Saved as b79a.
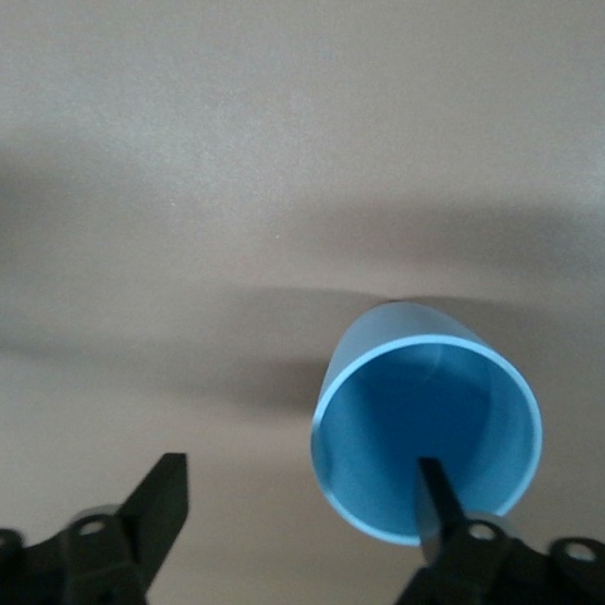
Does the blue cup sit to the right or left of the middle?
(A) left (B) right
(B) right
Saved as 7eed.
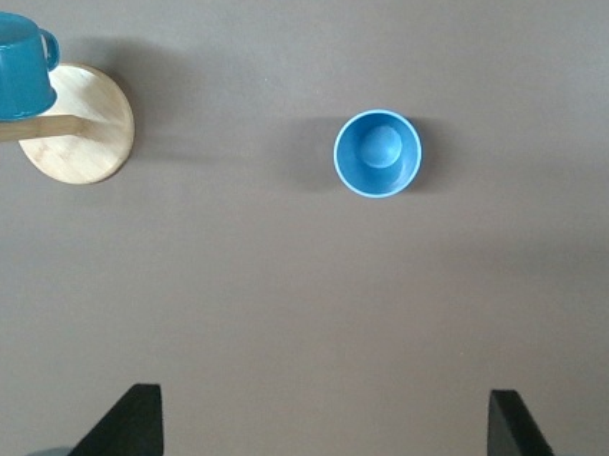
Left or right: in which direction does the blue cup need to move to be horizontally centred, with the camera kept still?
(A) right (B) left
(A) right
